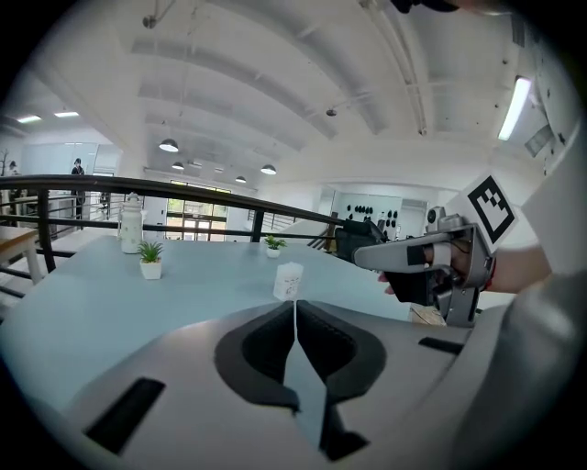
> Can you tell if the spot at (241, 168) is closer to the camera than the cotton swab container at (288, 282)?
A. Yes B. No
B
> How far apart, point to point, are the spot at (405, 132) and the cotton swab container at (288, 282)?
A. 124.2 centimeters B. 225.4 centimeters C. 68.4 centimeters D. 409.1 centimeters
D
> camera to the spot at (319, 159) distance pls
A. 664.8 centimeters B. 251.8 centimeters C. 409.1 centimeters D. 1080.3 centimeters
C
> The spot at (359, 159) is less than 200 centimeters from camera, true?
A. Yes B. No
B
